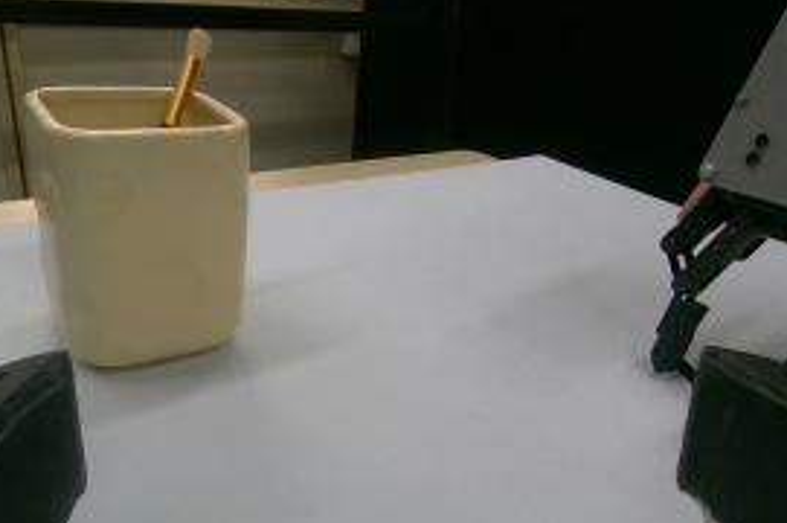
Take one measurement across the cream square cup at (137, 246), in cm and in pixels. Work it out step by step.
Actual size ≈ 13.4 cm
Opposite edges: (137, 88), (137, 364)
Size in the image = 364 − 88 = 276 px
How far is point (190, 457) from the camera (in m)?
0.248
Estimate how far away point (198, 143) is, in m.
0.249
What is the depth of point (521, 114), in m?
1.380
